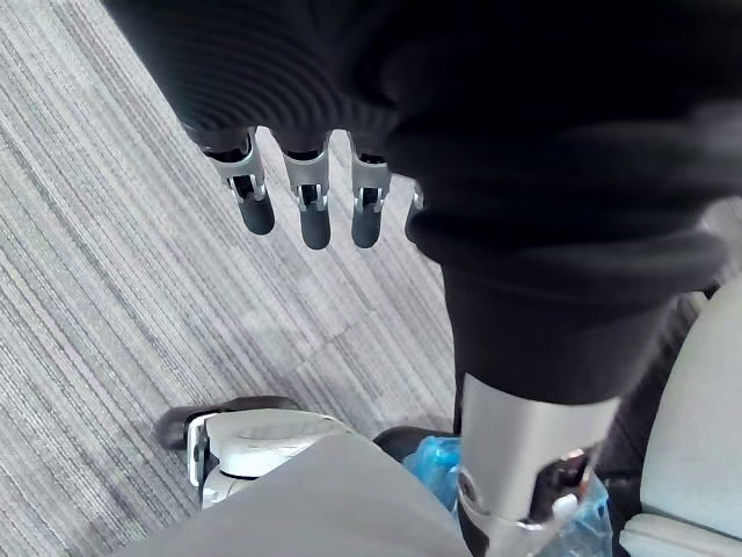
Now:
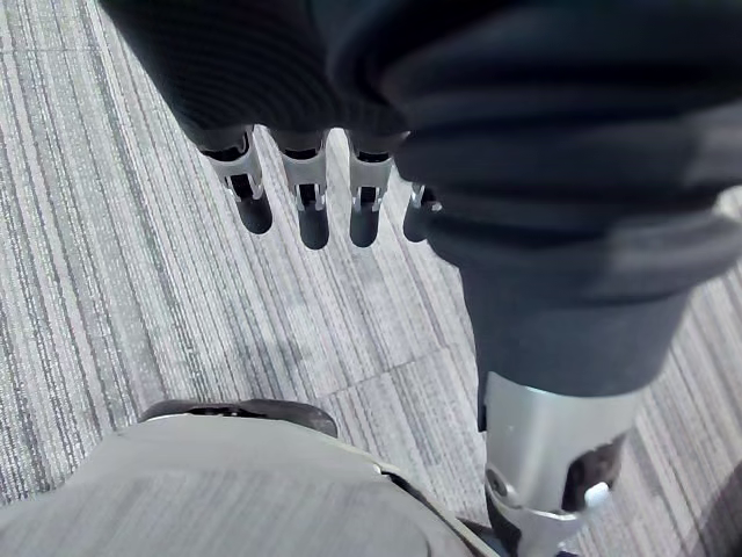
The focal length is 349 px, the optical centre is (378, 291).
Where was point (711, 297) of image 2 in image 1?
hidden
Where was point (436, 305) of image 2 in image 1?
[359, 281]
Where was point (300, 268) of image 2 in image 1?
[242, 283]
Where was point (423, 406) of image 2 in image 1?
[363, 359]
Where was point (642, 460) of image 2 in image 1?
hidden
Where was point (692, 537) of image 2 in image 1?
hidden
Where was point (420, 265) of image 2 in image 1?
[339, 252]
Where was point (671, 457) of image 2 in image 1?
hidden
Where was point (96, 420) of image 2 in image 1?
[127, 432]
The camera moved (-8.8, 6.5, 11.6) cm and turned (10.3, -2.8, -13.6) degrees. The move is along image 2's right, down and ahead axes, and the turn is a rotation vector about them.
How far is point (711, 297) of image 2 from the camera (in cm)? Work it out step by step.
Same point in image 1: hidden, so can't triangulate
Depth ≈ 74.8 cm
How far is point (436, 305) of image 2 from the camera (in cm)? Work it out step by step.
Same point in image 1: (359, 281)
Lens distortion: small
With the camera's turn undone = (359, 281) rotated by (-10.3, 2.8, 13.6) degrees = (371, 341)
Parallax in x = 371 - 436 = -65 px
Pixels from centre = 371 - 378 = -7 px
Depth = (focal length * move right - pixels from centre * move ahead) / parallax = (349 * (-8.8) - (-7) * 11.6) / (-65) = (-3071.2 - (-81.2)) / (-65) = -2990 / (-65) = 46.0 cm
